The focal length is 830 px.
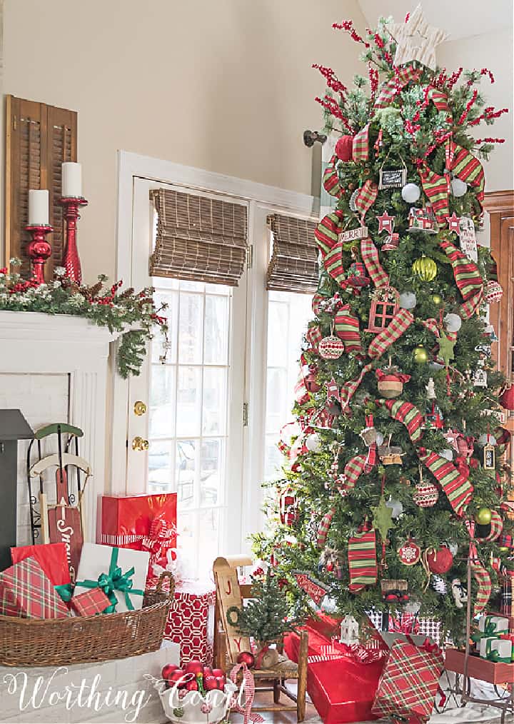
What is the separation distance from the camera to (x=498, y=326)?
4551 millimetres

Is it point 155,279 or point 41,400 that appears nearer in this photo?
point 41,400

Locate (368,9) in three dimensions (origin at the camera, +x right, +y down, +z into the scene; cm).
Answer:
(62, -195, 462)

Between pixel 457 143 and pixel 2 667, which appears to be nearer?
pixel 2 667

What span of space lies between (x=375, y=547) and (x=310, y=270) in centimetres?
164

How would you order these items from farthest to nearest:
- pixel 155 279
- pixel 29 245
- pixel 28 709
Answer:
pixel 155 279
pixel 29 245
pixel 28 709

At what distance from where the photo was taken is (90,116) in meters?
3.36

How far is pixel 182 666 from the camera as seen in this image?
3234mm

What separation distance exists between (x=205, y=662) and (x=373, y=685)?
67 cm

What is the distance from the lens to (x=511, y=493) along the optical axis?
145 inches

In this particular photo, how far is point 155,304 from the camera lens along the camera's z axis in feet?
12.0

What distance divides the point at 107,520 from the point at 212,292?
117 cm

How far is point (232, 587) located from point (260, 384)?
117cm

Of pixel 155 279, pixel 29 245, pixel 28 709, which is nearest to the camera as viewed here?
pixel 28 709

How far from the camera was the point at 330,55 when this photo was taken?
4434 millimetres

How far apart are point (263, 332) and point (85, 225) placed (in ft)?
3.71

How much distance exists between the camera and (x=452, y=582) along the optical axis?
3.27 m

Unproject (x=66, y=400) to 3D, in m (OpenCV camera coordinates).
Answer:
(-0.71, 0.14, 3.11)

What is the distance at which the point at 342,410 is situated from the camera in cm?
339

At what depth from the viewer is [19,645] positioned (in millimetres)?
2607

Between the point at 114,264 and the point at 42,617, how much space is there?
146 cm

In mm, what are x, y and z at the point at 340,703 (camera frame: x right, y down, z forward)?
(310, 1262, 3084)
